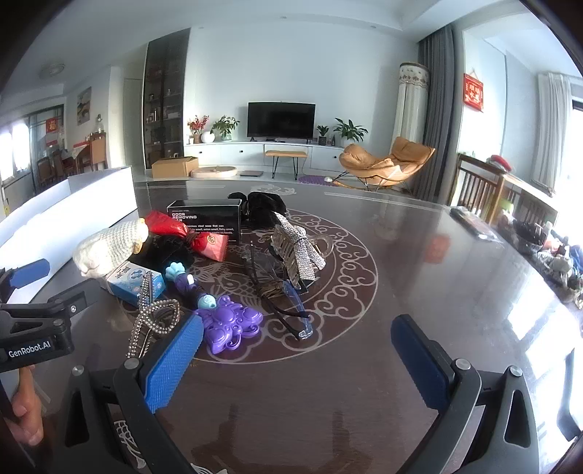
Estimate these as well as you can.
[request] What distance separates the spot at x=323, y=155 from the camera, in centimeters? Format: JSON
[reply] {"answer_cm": 271.3}
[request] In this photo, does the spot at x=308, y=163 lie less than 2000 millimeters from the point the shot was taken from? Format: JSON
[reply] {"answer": false}
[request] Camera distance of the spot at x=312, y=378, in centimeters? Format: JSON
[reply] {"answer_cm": 14.9}
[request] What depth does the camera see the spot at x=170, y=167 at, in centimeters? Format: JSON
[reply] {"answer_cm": 260.3}
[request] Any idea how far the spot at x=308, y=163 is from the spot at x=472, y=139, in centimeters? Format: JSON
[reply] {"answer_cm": 208.9}
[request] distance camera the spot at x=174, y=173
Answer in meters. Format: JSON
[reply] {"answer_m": 2.633}
